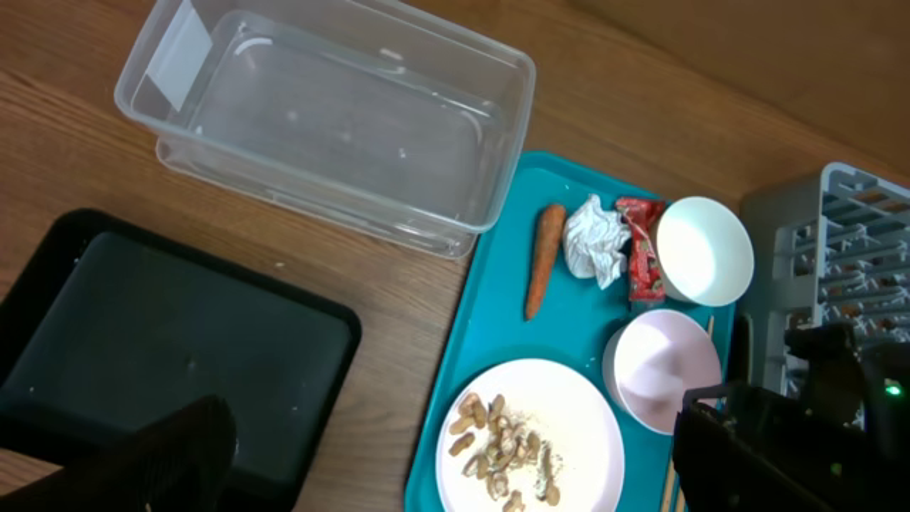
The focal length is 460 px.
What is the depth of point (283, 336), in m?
0.428
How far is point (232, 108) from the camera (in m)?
0.461
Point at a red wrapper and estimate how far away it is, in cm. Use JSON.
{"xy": [640, 211], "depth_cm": 51.5}
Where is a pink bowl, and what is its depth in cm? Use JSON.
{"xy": [661, 361], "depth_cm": 48.3}
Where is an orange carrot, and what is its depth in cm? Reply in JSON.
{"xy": [550, 221], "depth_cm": 48.3}
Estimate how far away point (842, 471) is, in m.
0.292
